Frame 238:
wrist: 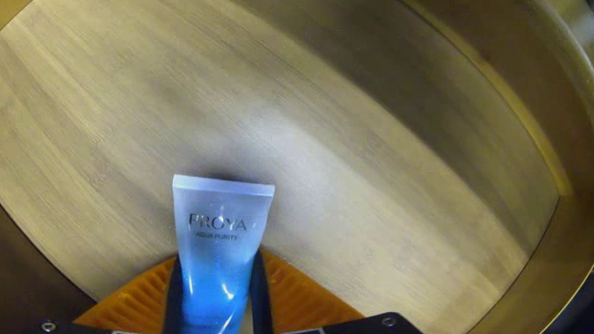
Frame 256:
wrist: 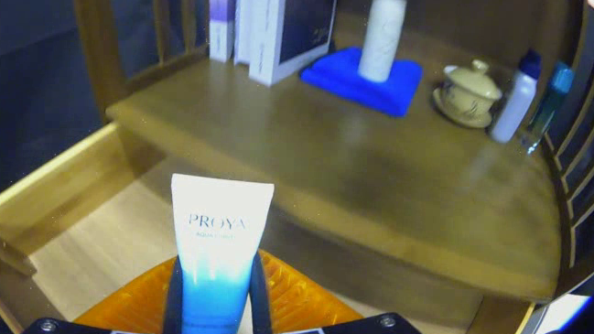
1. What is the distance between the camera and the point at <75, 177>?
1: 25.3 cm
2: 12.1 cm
1: 25.3 cm
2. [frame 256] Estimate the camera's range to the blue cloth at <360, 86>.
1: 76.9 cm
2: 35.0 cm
2: 35.0 cm
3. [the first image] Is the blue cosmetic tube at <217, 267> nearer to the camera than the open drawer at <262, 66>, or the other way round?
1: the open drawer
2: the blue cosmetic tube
2: the blue cosmetic tube
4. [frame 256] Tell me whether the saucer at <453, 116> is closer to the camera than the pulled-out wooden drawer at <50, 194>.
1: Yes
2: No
2: No
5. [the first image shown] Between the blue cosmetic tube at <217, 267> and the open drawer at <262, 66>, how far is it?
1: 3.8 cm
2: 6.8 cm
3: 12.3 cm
3: 12.3 cm
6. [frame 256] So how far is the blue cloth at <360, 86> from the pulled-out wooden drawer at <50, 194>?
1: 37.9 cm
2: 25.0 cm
1: 37.9 cm
